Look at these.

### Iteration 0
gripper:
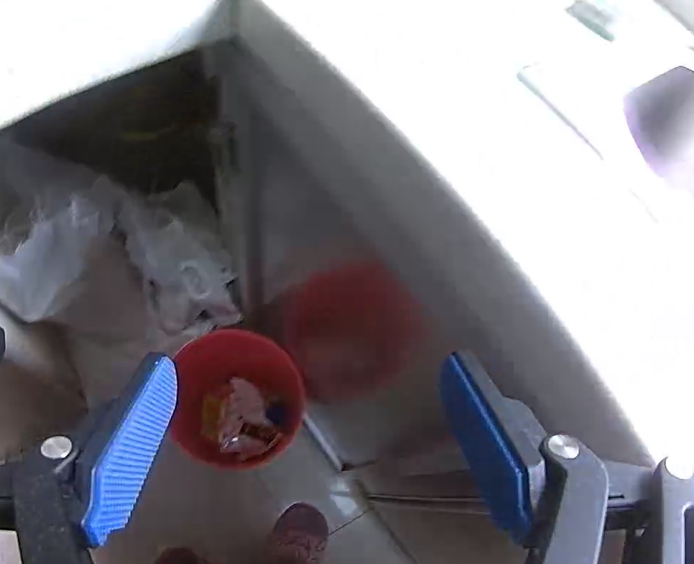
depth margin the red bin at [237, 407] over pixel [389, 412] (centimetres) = 32.5

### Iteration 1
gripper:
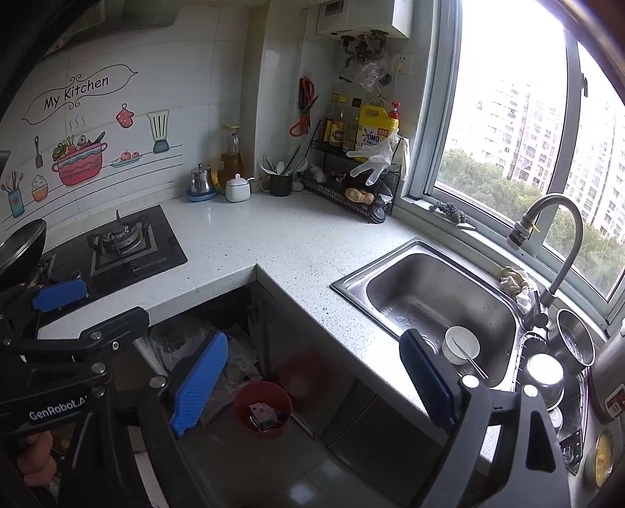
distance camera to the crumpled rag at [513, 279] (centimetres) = 51.9
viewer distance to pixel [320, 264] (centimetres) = 56.0
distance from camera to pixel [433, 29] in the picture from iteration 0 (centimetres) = 21.5
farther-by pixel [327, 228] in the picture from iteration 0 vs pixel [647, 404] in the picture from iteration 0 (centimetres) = 20.5
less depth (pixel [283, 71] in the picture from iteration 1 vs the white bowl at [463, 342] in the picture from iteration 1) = white bowl at [463, 342] in the picture from iteration 1
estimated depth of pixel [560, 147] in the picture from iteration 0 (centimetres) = 18.6
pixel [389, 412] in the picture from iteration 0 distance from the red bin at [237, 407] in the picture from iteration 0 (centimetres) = 41.7
